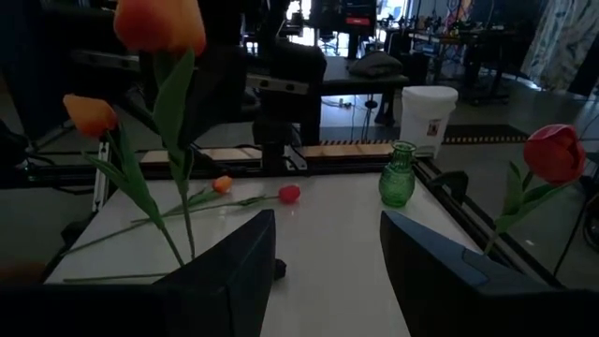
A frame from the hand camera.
### Tell me which way, left or right, the TCP should go for the leaf at (512, 200).
right

### How far must the jaws travel forward to reach the level of the red flower at (554, 151) (inches)? Roughly is fine.
4

### How much do the fingers need to go left or right to get in line with the red flower at (554, 151) (inches)? Roughly is fine. Count right as positive.
+6

### Alignment to the orange tulip at (159, 24), two components please: lateral and vertical. Answer in inches. Roughly is fine. Positive means right and down.
[-3, -3]

### Along the approach direction, how far must the gripper still advance to reach the leaf at (512, 200) (inches)? Roughly is fine.
6

